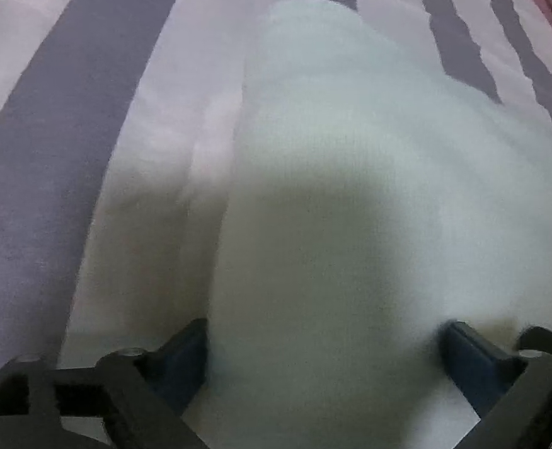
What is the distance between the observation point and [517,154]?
7.59 inches

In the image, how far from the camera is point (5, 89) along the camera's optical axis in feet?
0.508

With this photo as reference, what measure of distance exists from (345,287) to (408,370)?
1.21 inches

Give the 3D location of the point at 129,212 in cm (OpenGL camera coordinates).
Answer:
(-4.9, 0.4, -15.3)

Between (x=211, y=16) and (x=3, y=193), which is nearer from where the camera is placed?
(x=3, y=193)

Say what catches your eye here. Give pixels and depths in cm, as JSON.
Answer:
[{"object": "striped bedspread", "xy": [17, 110], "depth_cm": 15.3}]

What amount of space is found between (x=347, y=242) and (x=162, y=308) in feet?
0.198

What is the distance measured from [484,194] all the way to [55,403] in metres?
0.159

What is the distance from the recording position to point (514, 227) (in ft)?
0.547

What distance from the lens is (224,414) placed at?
0.384ft

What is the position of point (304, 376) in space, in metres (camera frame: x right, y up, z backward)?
(0.007, -0.041, -0.122)

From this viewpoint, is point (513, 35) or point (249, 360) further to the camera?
point (513, 35)

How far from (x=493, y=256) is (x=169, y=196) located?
0.116m

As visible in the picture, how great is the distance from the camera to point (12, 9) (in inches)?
6.81

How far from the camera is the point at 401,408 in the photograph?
124mm

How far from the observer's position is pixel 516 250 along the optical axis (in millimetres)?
161

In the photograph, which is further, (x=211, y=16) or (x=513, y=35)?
(x=513, y=35)

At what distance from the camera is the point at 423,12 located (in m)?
0.307
